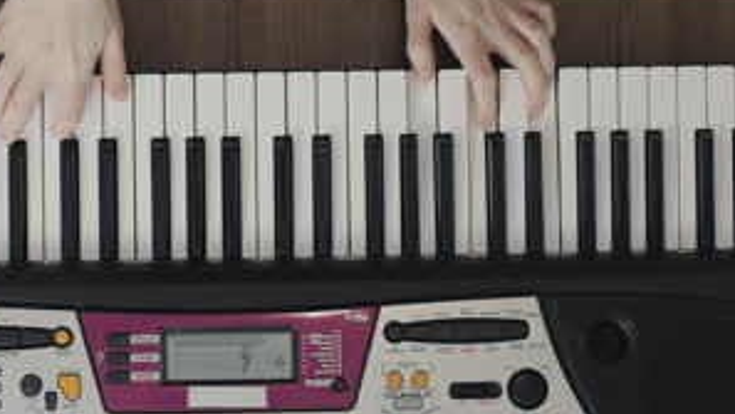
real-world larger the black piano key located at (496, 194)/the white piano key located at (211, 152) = white piano key
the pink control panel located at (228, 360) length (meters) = 0.2
